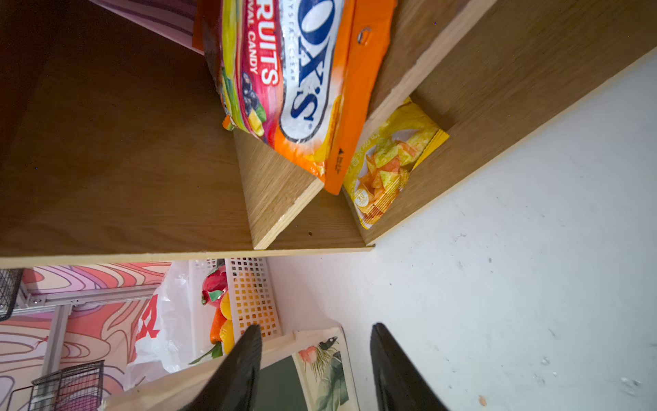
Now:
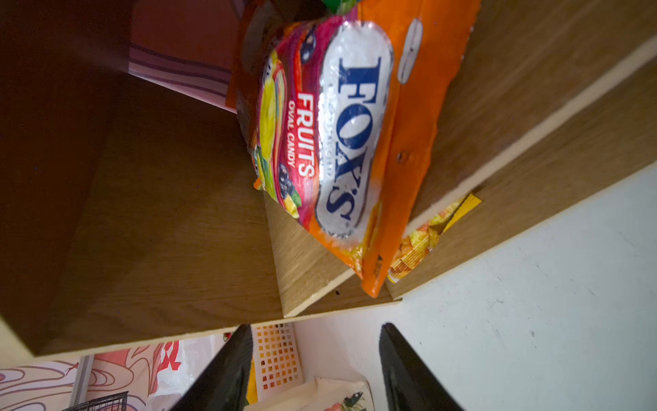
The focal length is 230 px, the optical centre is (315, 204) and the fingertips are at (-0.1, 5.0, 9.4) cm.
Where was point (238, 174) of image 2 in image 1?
[206, 114]
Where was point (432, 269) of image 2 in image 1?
[402, 211]
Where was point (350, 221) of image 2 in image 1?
[313, 121]
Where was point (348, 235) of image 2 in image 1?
[311, 137]
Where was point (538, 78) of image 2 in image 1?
out of view
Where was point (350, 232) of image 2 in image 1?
[313, 132]
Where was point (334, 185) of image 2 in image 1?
[298, 90]
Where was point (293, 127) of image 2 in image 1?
[253, 23]
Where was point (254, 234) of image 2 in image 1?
[224, 172]
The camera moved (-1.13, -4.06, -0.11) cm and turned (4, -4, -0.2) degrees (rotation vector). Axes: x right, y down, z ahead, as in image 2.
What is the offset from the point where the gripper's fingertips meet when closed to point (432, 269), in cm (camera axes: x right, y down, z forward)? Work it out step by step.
Same point in image 1: (402, 211)
Lens distortion: small, but non-square pixels can throw off triangulation
Depth ≈ 24.8 cm
Right of the camera ≈ 12.6 cm
Down from the camera ≈ 6.6 cm
From the fingertips = (right, down, depth) − fingertips = (12.6, 6.6, 24.8) − (-0.1, 5.0, 9.4) = (12.7, 1.6, 15.4) cm
Is that point where the fingertips would close? no
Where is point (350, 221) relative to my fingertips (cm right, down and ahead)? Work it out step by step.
Same point in image 1: (313, 121)
Lens distortion: small
Without the rotation = (313, 121) rotated by (-4, 4, 0.2) degrees = (329, 139)
Disparity in y = 139 − 221 = -82 px
Pixels from centre = 139 − 204 = -65 px
Depth = (focal length × move down − pixels from centre × move ahead) ÷ disparity = (230 × (-4.06) − (-65) × (-0.11)) ÷ (-82) = (-933.8 − 7.15) ÷ (-82) = -940.95 ÷ (-82) = 11.5 cm
Right of the camera = (x − centre x) × depth ÷ focal length = (350 − 315) × 11.5 ÷ 230 = 1.8 cm
Down from the camera = (y − centre y) × depth ÷ focal length = (221 − 204) × 11.5 ÷ 230 = 0.8 cm
From the fingertips = (right, down, depth) − fingertips = (1.8, 0.8, 11.5) − (-0.1, 5.0, 9.4) = (1.9, -4.2, 2.1) cm
Is that point where the fingertips would close? no
